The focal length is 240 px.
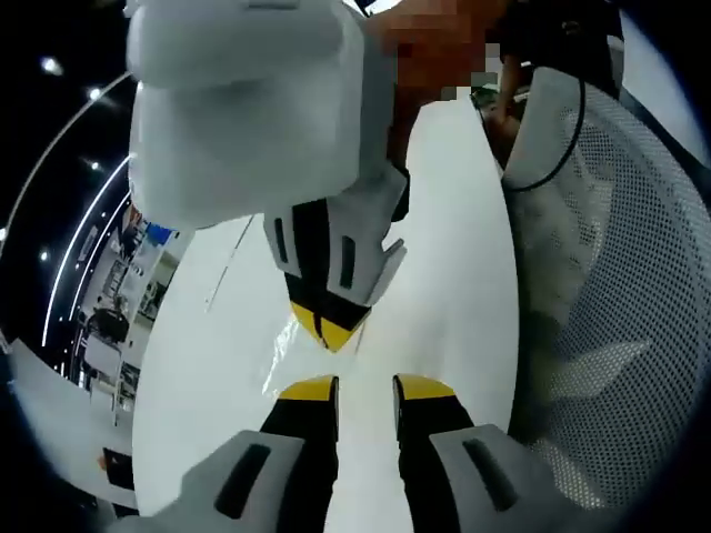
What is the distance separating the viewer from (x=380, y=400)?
0.678 ft

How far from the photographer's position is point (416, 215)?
30.9cm

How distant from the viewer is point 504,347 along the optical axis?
6.85 inches

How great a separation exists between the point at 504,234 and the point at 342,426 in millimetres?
275

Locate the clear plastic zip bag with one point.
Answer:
(291, 355)

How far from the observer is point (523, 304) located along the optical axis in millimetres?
182

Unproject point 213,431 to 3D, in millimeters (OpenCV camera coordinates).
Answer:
(-267, 289, 284)

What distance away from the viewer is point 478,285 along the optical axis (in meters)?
0.22

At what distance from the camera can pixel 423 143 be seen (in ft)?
1.28

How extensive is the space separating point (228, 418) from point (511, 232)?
1.615 feet

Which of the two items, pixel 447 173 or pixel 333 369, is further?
pixel 447 173

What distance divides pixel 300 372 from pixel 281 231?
0.21m

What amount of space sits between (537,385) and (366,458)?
0.563 ft

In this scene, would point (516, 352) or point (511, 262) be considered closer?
point (516, 352)

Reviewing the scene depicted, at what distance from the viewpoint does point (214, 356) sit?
377 millimetres

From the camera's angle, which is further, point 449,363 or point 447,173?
point 447,173

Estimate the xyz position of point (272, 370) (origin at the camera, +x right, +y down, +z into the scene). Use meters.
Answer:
(-0.126, 0.140, 0.293)

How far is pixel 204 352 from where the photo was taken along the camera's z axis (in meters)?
0.41
